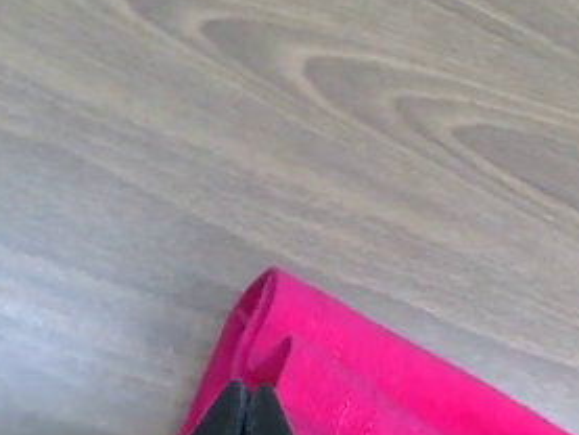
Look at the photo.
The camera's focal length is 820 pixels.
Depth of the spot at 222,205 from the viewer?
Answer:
258 mm from the camera.
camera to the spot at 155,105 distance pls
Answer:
Roughly 260 mm from the viewpoint.
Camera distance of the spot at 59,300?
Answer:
It's 237 mm away.
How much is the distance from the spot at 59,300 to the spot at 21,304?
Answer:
Roughly 11 mm.
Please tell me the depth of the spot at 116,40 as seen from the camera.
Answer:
261 mm.
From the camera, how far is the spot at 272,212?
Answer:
About 262 mm from the camera.
